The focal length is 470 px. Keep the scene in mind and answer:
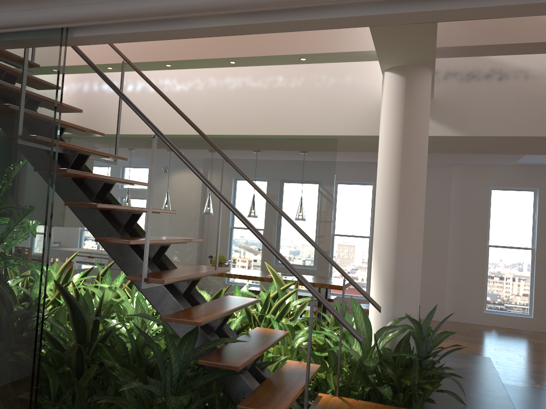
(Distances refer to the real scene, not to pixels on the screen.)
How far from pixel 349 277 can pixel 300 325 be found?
98cm

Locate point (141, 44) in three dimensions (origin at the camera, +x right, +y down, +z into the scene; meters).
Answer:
(-1.07, -1.30, 3.83)

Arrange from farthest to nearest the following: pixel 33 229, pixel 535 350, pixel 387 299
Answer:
pixel 535 350 → pixel 387 299 → pixel 33 229

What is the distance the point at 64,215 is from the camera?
5086 millimetres

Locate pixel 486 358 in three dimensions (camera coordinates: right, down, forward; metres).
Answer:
(1.94, 1.41, 4.31)

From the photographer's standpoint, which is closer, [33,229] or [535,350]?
[33,229]

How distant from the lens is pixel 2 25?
2116 mm

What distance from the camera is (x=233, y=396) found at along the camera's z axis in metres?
2.29

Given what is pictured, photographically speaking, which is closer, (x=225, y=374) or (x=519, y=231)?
(x=225, y=374)

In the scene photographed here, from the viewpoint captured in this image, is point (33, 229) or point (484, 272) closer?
point (33, 229)

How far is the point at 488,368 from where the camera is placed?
157 inches

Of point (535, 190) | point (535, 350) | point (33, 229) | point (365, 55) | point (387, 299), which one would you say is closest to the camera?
point (33, 229)

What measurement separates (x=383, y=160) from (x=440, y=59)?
50.0 inches

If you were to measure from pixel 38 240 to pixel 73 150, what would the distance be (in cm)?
81

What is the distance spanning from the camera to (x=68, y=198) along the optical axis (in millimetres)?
2663

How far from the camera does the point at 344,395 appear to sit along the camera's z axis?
9.18 ft

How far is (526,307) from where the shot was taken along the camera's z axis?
7.83 m

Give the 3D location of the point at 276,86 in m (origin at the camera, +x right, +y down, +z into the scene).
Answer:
(0.03, -1.07, 4.26)

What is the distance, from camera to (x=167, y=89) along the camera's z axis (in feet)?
15.1

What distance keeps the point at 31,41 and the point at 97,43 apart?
29 centimetres

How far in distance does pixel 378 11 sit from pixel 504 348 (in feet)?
19.7

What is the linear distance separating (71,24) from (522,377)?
536cm

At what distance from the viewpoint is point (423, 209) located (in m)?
3.14
